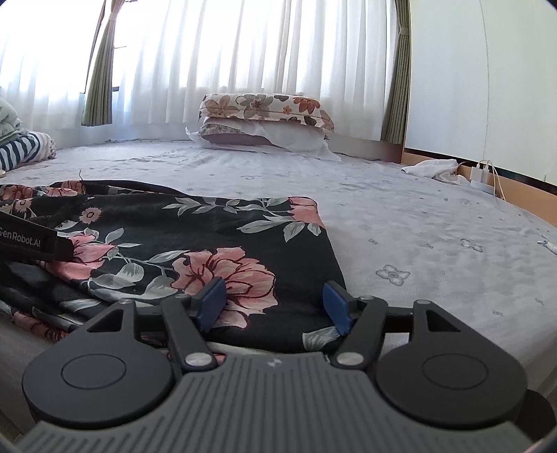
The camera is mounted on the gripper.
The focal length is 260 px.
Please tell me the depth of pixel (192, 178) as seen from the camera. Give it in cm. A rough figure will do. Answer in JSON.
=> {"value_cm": 50}
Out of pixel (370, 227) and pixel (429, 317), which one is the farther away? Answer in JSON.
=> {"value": "pixel (370, 227)"}
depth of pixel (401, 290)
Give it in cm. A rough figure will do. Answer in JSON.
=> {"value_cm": 18}
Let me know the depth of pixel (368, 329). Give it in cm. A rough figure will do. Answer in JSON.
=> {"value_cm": 7}
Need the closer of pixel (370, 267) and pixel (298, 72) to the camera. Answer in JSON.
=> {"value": "pixel (370, 267)"}
